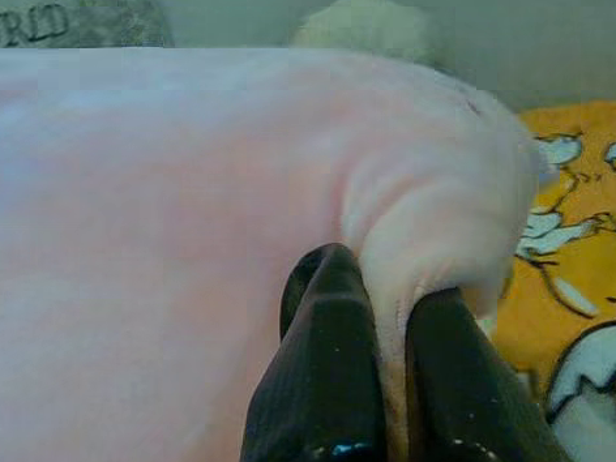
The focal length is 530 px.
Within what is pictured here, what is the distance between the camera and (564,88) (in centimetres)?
93.2

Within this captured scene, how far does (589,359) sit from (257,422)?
392 millimetres

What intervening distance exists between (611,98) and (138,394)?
1038 millimetres

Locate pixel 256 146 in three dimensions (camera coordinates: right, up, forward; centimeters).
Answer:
(-1.3, 2.1, 13.1)

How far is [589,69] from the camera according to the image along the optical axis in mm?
902

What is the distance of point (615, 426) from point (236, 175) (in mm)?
326

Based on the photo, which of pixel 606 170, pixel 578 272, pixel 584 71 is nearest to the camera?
pixel 578 272

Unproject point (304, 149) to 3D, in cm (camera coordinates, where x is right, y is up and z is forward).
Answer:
(-0.1, 2.0, 13.0)

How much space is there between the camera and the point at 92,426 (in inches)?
3.49

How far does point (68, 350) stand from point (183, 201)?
0.041 meters

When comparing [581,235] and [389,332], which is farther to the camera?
[581,235]

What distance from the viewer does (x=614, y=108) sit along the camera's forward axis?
0.886m

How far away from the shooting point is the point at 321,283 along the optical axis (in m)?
0.075

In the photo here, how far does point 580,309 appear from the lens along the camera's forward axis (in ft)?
1.429

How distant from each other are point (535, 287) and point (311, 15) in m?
0.711

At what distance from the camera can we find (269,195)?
12.5 cm

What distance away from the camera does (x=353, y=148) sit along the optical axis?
0.127 m

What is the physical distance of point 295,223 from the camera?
12.1 cm

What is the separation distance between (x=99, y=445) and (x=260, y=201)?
6.1 centimetres

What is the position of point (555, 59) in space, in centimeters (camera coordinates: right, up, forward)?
(44.2, 30.6, 91.2)

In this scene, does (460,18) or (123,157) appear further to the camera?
(460,18)

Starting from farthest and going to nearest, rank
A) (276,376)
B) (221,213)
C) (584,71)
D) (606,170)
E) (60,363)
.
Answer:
(584,71), (606,170), (221,213), (60,363), (276,376)

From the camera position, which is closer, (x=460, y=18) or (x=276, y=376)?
(x=276, y=376)
